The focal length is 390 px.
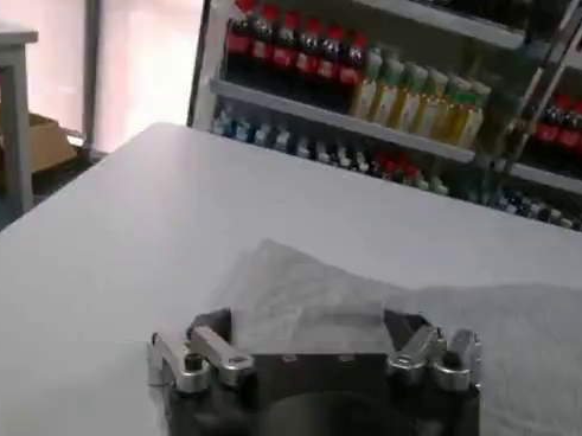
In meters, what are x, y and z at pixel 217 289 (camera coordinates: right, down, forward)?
(-0.048, 0.047, 0.253)

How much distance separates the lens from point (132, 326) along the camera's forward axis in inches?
8.13

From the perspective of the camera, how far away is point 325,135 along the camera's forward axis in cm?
151.8

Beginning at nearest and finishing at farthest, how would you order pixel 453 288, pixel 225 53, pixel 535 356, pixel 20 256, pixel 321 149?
pixel 20 256, pixel 535 356, pixel 453 288, pixel 225 53, pixel 321 149

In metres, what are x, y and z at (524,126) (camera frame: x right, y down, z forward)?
(0.671, -0.264, 1.129)

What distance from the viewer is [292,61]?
1.203m

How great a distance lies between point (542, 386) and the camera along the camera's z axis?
237 mm

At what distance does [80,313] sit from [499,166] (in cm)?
126.4

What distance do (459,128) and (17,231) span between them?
129.2 cm

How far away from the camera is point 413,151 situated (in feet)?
4.871

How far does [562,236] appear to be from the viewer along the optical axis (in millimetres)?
545

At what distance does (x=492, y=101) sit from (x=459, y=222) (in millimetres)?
980

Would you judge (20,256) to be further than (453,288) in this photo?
No

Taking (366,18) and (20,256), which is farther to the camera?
(366,18)

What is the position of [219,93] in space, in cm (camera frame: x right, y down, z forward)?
(-22.5, -39.4, 123.5)

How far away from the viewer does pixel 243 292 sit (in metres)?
0.255

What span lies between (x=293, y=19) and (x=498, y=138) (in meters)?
0.727

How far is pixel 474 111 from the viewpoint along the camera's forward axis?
125.5 cm

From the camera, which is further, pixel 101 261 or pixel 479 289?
pixel 479 289

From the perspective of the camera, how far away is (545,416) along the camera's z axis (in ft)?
0.715

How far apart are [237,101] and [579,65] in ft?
3.698

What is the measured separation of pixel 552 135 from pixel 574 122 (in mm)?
77

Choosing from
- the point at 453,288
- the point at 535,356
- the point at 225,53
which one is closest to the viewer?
the point at 535,356
